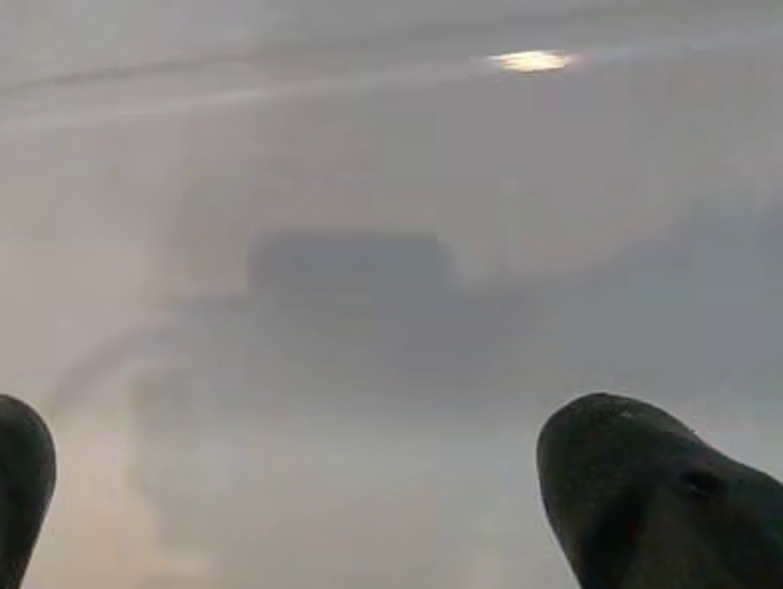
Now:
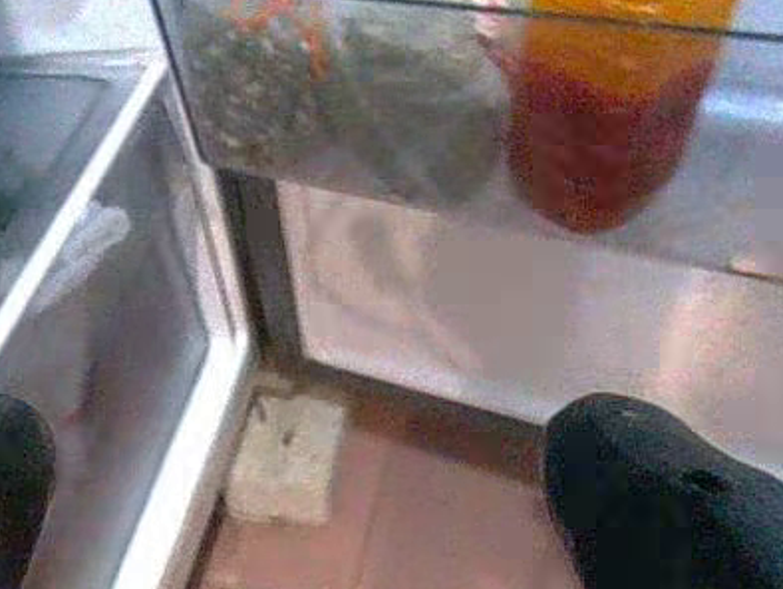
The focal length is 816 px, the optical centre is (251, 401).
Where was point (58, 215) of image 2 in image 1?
out of view
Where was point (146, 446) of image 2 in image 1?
out of view
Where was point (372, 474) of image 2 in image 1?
out of view
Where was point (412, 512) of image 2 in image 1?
out of view
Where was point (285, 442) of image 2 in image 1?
out of view
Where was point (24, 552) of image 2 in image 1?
on the gripper
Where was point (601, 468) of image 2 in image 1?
on the gripper
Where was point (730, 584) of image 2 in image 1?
on the gripper
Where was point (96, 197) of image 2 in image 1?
out of view
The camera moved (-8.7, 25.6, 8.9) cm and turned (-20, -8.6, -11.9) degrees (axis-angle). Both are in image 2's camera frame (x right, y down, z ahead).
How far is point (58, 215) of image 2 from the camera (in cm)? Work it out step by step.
Same point in image 1: out of view, so can't triangulate
Estimated depth ≈ 42.4 cm
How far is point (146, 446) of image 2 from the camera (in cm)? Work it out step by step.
Same point in image 1: out of view, so can't triangulate
Estimated depth ≈ 61.6 cm
